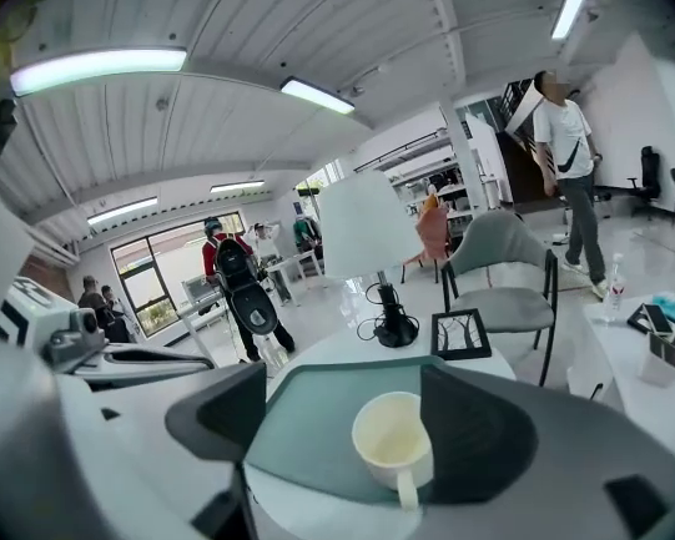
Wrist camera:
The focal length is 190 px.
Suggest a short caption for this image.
Gripper reaching for a mug in a busy workspace
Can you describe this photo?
A gripper's dark jaws are around a pale mug on a green tray in a bright, white room, with a lamp, chairs and several people beyond it.
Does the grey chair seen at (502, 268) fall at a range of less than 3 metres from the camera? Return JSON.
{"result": true}
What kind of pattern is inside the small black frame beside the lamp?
It has dark curved lines on a pale background.
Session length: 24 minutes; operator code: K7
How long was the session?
24 minutes
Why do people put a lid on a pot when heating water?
A lid keeps heat in, so the water boils sooner.
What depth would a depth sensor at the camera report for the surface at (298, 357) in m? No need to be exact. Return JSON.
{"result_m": 0.5}
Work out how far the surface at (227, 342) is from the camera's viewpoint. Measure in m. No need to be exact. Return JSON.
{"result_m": 2.6}
